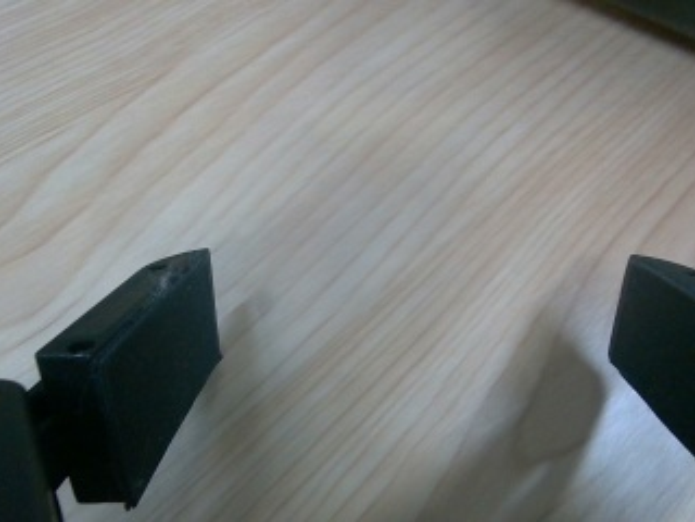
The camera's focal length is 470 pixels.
Depth estimate for the spot at pixel (420, 27), please.
13.9 cm.
What is the direct line distance between the spot at pixel (68, 151) and the spot at pixel (213, 162)?
3.8 cm.
How far away from the viewer does the spot at pixel (517, 405) sit?
9.8 cm.
What depth does the camera see the spot at pixel (131, 48) at?
13.7 cm.
How far is the spot at pixel (174, 246) from where the picture was taken?
11.3 cm.
